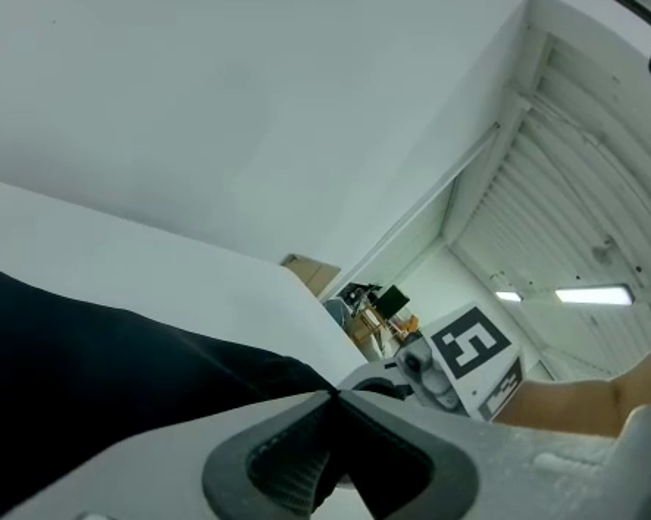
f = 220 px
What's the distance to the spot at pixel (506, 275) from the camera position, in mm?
Approximately 3515 mm.
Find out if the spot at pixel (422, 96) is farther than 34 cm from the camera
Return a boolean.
True
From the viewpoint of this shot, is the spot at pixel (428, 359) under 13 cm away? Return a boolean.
False
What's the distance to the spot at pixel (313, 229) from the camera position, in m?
I'd say 0.960 m.
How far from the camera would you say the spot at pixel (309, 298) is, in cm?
The depth is 61.5 cm.
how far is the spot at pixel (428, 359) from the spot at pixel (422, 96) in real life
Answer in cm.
approx 93.0 cm
